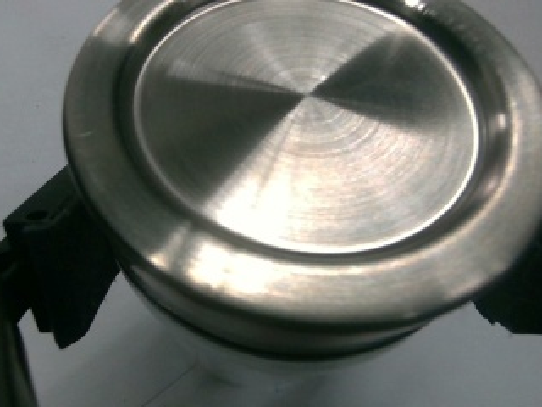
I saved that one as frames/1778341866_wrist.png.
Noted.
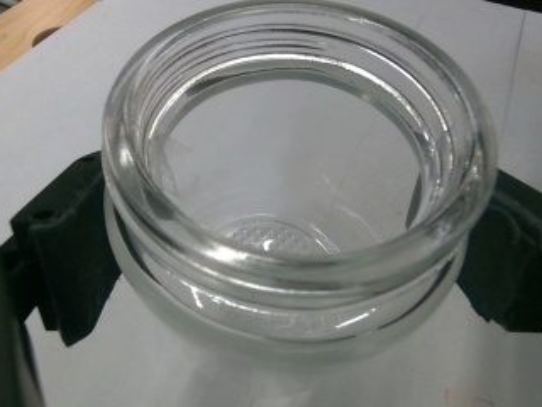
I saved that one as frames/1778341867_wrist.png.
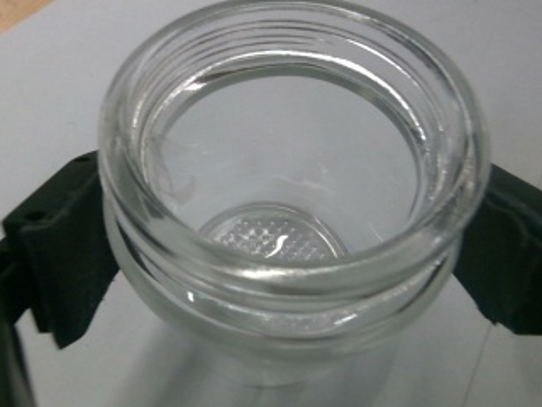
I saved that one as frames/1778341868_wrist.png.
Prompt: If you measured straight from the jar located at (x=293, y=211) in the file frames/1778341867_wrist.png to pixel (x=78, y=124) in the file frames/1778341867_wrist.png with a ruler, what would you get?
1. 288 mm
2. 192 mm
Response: 2

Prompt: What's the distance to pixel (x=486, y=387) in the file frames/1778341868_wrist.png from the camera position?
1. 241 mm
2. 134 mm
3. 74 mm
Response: 2

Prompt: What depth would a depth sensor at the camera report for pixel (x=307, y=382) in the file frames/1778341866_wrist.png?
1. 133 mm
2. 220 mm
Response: 1

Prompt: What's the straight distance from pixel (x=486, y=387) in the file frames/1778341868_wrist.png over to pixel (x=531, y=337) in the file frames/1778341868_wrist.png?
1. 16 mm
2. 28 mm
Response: 2

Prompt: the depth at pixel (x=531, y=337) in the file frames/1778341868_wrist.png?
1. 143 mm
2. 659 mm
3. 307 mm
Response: 1

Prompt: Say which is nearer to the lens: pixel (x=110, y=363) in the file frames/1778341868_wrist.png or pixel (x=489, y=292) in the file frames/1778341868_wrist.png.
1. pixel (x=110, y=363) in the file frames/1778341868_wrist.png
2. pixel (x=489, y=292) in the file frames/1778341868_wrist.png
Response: 2

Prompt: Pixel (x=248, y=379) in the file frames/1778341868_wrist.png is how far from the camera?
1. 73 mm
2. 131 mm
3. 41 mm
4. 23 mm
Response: 2

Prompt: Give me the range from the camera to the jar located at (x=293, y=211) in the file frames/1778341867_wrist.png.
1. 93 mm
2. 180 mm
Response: 2

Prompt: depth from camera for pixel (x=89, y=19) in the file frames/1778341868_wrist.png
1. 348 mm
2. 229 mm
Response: 2

